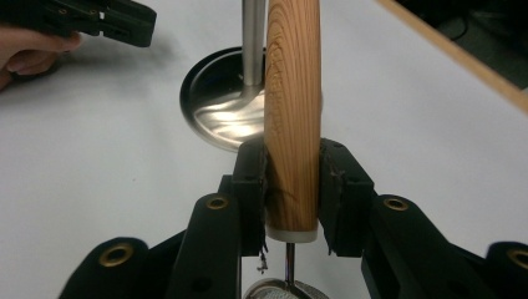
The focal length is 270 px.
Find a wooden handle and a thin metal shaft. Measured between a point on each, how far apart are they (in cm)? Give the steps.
Wooden handle: at (292, 107), depth ≈ 9.5 cm
Thin metal shaft: at (255, 37), depth ≈ 22.0 cm
Gap in the image plane ≈ 7.8 cm
Depth gap = 22.0 − 9.5 = 12.5 cm
Distance = √(gap in the image plane² + depth gap²) = √(7.8² + 12.5²) = 14.7 cm
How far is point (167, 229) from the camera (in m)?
0.208
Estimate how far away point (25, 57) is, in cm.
24.6
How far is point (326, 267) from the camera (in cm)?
20.1
